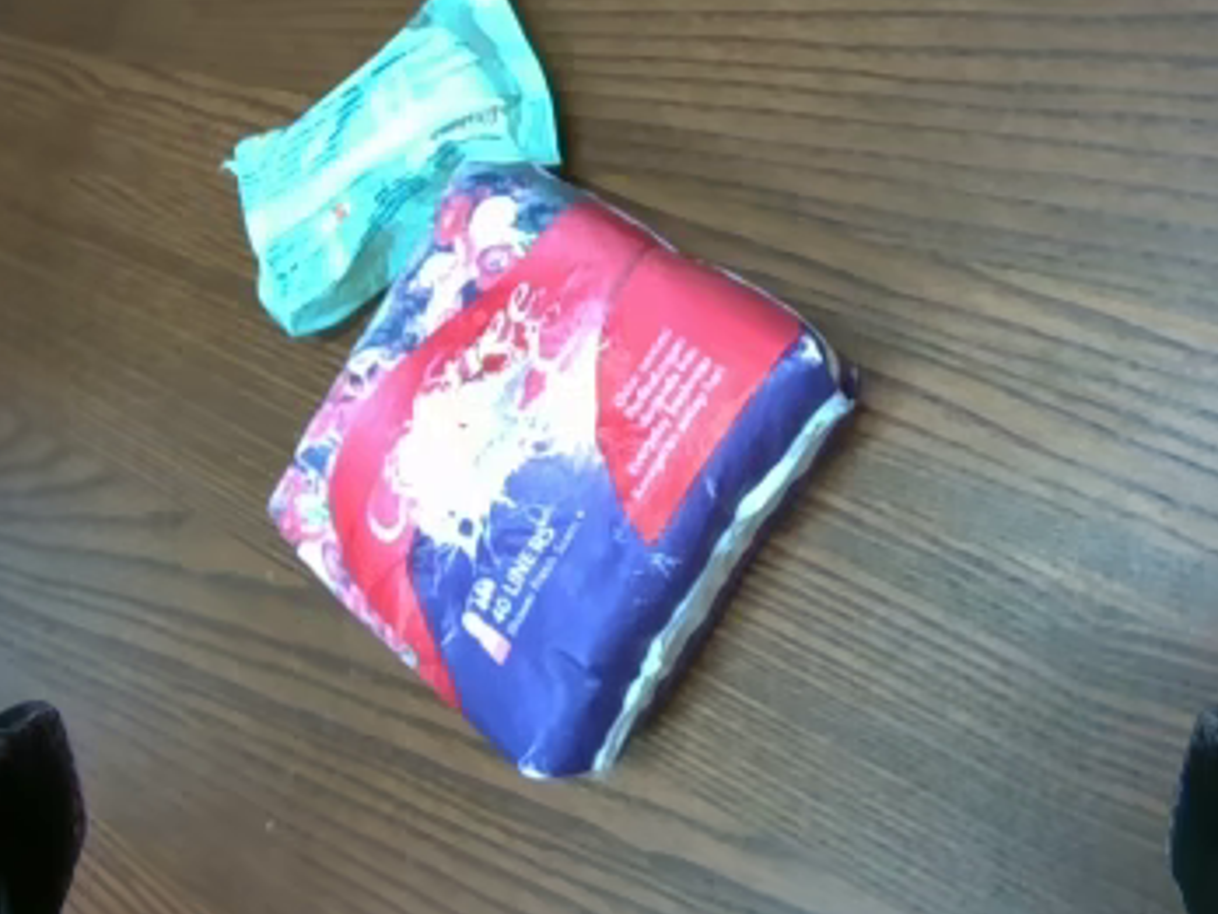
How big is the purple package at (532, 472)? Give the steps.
True size ≈ 13.1 cm
Endpoints: (406, 662), (678, 254)
Size in pixels = √((678 - 406)² + (662 - 254)²) = 490 px
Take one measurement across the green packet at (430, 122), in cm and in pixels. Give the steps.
True size ≈ 11.6 cm
Endpoints: (257, 250), (531, 49)
Size in pixels = √((531 - 257)² + (250 - 49)²) = 340 px
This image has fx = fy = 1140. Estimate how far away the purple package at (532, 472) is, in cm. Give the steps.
Depth = focal length × true size / size in pixels = 1140 × 13.1 / 490 = 30.5 cm
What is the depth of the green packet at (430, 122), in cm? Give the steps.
Depth = focal length × true size / size in pixels = 1140 × 11.6 / 340 = 38.9 cm
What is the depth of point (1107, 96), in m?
0.292
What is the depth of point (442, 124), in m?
0.357
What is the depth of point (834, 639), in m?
0.304
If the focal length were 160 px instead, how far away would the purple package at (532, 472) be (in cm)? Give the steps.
Depth = focal length × true size / size in pixels = 160 × 13.1 / 490 = 4.3 cm
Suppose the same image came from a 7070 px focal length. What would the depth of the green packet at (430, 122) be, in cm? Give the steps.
Depth = focal length × true size / size in pixels = 7070 × 11.6 / 340 = 241.2 cm
